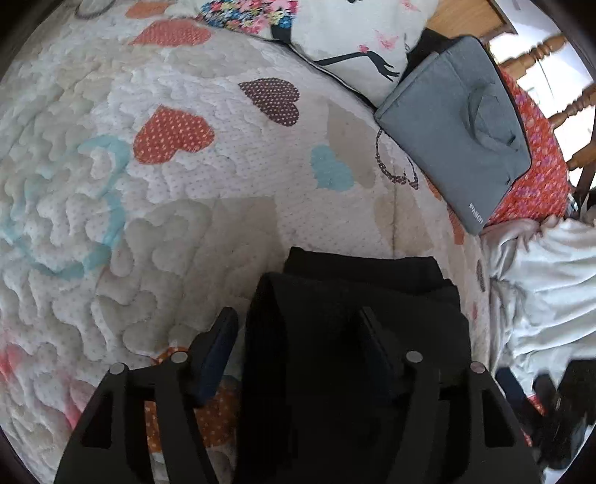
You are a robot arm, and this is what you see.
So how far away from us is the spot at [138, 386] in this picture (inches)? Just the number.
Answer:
2.2
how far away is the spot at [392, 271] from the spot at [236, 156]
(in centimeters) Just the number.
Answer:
15.2
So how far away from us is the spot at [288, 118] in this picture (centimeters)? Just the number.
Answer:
20.0
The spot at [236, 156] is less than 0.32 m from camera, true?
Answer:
yes
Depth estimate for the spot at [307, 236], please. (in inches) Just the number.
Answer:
6.6
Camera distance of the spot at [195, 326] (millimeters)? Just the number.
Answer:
107
